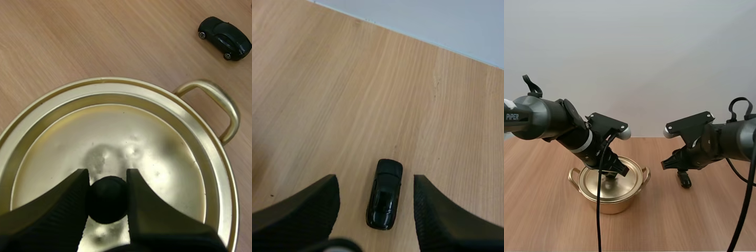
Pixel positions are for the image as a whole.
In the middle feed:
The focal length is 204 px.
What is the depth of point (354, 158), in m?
0.219
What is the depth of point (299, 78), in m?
0.247
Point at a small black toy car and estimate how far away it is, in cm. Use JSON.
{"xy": [384, 194], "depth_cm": 18.8}
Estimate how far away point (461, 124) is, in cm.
26.4
